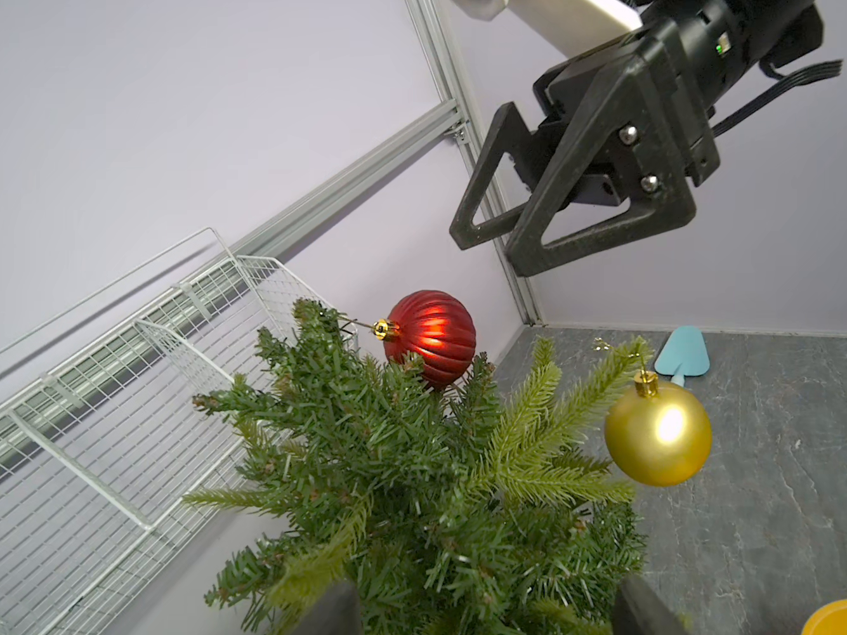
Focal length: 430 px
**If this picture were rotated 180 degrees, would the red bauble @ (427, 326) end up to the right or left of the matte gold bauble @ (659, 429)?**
Right.

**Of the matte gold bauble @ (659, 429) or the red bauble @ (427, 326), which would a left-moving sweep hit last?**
The red bauble.

